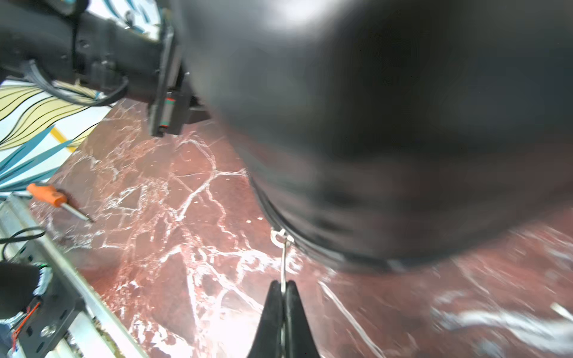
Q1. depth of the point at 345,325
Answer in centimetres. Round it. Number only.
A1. 17

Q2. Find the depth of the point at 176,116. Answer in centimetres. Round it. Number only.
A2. 21

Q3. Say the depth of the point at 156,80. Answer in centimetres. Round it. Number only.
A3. 18

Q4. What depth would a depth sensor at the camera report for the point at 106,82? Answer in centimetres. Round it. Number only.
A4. 17

